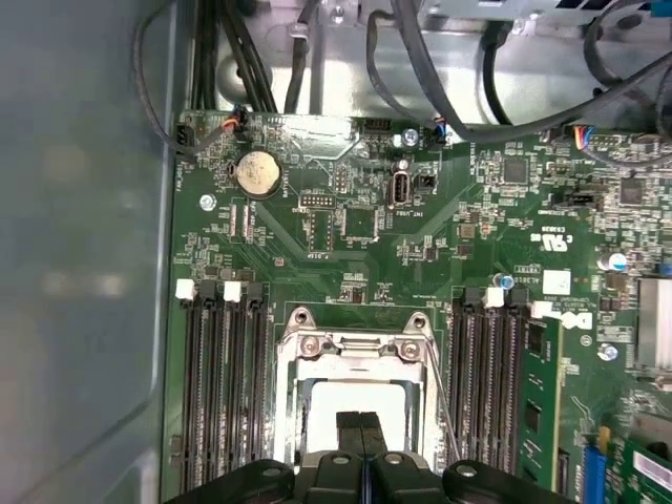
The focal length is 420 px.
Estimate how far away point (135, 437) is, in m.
0.172
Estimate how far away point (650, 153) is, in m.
0.202
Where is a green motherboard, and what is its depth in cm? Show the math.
Location: (372, 226)
Edge pixels: (170, 306), (639, 310)
Apparent size = √((639 - 170)² + (310 - 306)²) = 469 px
True size ≈ 22.4 cm
Depth = focal length × true size / apparent size = 420 × 22.4 / 469 = 20.1 cm
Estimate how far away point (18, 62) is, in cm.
9.5
